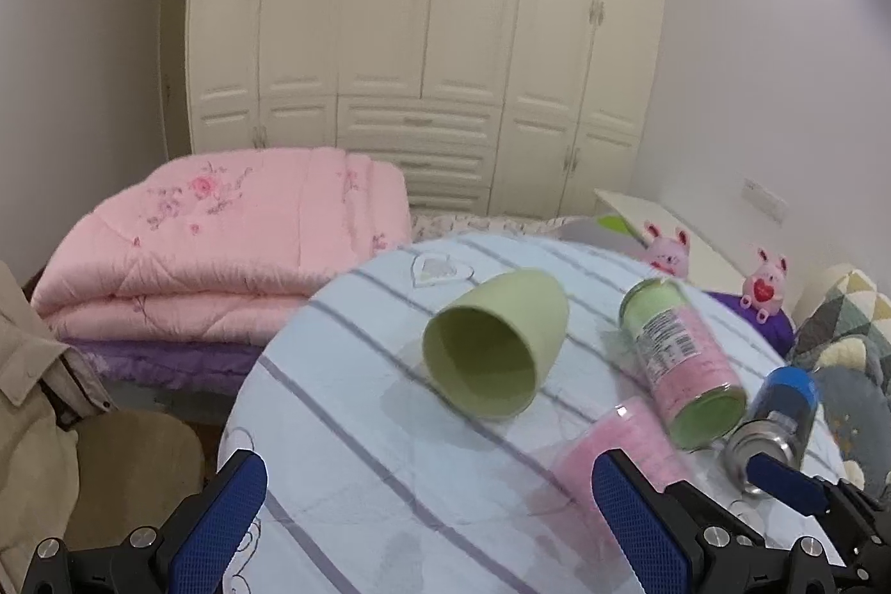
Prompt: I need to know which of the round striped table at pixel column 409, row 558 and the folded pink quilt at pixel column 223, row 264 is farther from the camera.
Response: the folded pink quilt

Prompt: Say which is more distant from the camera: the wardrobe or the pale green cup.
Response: the wardrobe

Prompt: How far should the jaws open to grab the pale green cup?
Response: 6.7cm

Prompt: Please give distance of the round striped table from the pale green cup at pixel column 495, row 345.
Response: 16.6cm

